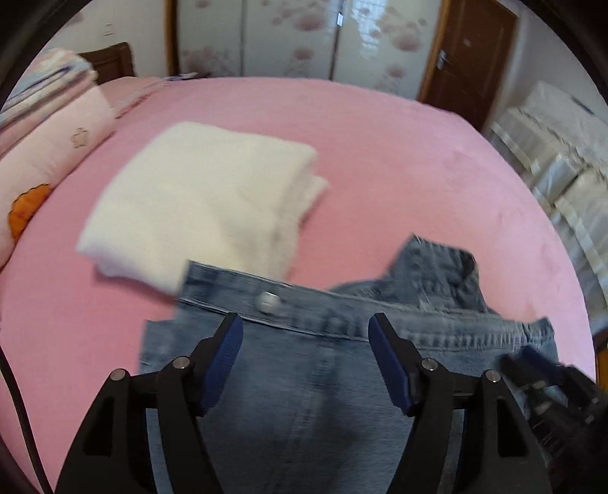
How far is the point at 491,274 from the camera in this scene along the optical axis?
0.818 ft

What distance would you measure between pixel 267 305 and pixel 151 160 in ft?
0.766

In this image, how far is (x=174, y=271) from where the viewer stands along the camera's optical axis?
7.18 inches

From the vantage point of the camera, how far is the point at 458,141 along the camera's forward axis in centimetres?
59.2

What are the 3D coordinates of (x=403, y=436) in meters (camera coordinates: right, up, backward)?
(0.077, -0.135, -0.127)

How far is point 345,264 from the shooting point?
24.2cm

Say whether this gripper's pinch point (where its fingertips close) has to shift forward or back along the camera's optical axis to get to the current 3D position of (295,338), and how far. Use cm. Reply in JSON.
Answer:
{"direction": "forward", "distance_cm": 4.1}

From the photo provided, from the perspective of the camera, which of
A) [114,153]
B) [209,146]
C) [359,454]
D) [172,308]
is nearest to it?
[359,454]

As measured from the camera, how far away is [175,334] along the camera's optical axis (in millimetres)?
160

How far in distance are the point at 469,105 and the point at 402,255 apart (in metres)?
2.727

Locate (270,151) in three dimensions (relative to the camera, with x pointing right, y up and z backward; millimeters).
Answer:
(-39, 129, -261)

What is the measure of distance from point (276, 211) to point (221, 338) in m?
0.151

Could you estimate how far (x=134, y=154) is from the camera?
0.393 meters

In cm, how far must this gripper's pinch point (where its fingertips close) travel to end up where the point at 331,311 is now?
5.4

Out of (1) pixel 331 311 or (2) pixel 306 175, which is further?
(2) pixel 306 175

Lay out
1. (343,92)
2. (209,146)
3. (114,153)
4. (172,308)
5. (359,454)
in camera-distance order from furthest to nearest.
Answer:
1. (343,92)
2. (114,153)
3. (209,146)
4. (172,308)
5. (359,454)

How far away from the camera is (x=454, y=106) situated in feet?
5.599

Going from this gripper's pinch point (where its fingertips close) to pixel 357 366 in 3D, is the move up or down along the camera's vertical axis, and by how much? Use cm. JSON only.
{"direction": "down", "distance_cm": 4.8}

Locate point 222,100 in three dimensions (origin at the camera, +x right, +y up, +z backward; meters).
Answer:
(-0.261, 0.516, -0.612)

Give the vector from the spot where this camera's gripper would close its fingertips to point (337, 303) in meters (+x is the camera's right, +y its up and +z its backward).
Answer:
(0.028, -0.001, -0.052)

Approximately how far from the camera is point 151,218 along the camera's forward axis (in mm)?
194

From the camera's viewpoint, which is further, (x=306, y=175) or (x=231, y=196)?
(x=306, y=175)

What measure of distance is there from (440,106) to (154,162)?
2.683 meters

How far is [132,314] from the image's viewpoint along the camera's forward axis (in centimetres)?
18.3

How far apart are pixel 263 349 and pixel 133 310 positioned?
0.143 m

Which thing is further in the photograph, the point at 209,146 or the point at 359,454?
the point at 209,146

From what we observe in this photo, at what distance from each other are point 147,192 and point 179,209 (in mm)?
51
